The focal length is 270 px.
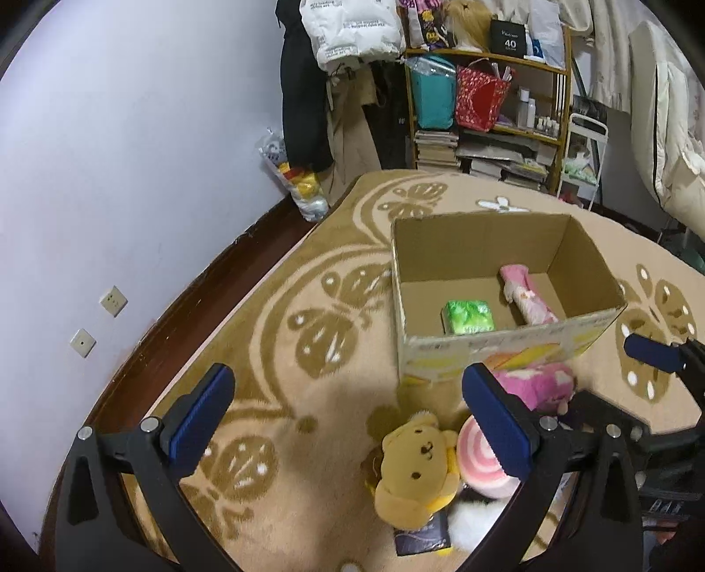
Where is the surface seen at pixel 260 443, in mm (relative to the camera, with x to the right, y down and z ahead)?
(-96, 170, 249)

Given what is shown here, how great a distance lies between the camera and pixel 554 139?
75.6cm

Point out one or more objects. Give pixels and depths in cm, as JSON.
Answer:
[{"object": "pink roll", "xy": [527, 295], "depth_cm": 27.5}, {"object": "green pack", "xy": [469, 317], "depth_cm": 27.2}, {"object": "patterned rug", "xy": [273, 335], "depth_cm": 34.8}]

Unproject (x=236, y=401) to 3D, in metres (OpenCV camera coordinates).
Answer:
(-0.135, 0.138, 0.288)

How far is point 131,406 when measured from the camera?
28.75 inches

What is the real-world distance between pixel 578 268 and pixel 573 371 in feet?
0.415

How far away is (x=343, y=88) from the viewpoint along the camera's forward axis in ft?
2.835

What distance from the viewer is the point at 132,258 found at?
73.9 cm

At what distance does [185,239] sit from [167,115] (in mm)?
496

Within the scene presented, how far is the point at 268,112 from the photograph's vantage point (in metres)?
1.007

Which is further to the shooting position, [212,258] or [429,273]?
[212,258]

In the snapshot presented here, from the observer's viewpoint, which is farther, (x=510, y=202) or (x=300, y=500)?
(x=510, y=202)

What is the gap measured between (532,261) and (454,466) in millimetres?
285

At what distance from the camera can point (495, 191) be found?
503mm

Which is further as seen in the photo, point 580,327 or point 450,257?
point 450,257

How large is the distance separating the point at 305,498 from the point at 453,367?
0.622 feet

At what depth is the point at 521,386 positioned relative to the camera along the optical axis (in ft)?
0.650

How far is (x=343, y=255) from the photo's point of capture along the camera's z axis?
437 mm
